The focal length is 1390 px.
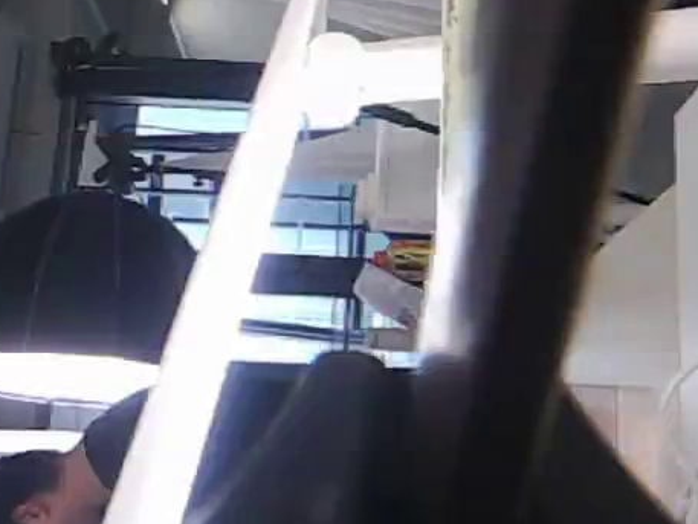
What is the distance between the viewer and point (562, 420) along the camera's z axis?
0.102 m

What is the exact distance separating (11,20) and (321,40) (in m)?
5.280

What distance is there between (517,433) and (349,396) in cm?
1.9

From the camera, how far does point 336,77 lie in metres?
0.478

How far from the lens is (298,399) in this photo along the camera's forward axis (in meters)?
0.106

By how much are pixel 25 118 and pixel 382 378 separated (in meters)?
5.639

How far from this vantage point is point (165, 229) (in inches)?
126.76

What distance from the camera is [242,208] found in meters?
0.430

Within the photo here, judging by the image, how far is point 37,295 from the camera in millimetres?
3094

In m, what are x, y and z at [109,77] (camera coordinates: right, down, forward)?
(-0.424, -0.327, 2.459)

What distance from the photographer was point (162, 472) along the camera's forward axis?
0.366 metres

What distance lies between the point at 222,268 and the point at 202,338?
0.086 feet

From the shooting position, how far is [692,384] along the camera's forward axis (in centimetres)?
112.8

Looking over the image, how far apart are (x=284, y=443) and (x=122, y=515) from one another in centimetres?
27.1

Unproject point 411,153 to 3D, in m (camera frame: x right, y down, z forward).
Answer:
(0.121, -0.209, 2.674)

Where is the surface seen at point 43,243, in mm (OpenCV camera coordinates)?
(-690, -45, 3201)

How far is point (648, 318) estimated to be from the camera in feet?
4.309
